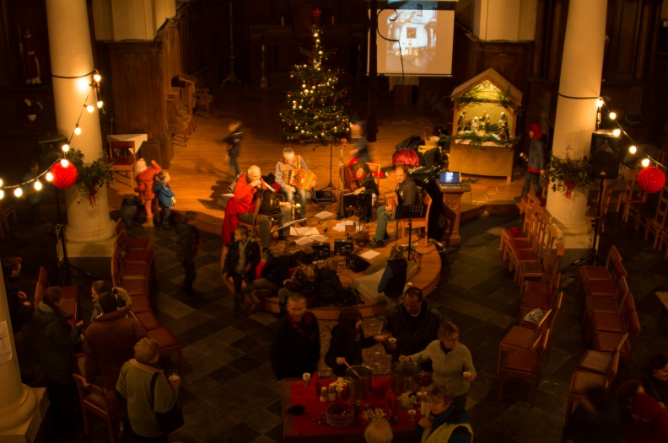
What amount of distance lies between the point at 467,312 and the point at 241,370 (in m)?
2.98

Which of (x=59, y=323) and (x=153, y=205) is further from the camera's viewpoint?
(x=153, y=205)

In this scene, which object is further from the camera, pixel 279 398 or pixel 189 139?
pixel 189 139

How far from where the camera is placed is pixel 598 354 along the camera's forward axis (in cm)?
826

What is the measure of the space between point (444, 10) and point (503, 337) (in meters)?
8.02

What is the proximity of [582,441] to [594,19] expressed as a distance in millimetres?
6107

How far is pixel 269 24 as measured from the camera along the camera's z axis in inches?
811

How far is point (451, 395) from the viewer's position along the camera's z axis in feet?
18.7

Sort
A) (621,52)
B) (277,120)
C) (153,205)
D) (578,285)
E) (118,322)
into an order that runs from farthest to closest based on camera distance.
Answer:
(277,120) → (621,52) → (153,205) → (578,285) → (118,322)

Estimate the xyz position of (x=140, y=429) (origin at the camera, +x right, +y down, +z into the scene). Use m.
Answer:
(-1.51, 1.62, 6.50)

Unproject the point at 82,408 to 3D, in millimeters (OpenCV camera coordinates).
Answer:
(-2305, 1711, 7656)

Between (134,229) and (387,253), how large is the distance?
13.0 feet

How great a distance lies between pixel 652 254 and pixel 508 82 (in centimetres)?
418

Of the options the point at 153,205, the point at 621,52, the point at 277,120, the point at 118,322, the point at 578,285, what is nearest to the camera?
the point at 118,322

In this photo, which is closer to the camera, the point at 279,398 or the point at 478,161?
the point at 279,398

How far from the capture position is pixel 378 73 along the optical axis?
1598 centimetres

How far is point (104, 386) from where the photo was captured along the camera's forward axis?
734 cm

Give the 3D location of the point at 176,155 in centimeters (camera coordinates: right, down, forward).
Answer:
(-298, -126, 1585)

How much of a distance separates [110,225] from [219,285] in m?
1.71

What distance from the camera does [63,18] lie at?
10.3m

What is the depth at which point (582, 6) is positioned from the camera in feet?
34.6

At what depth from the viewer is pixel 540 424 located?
7938 mm

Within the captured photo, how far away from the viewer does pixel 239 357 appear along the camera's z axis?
361 inches
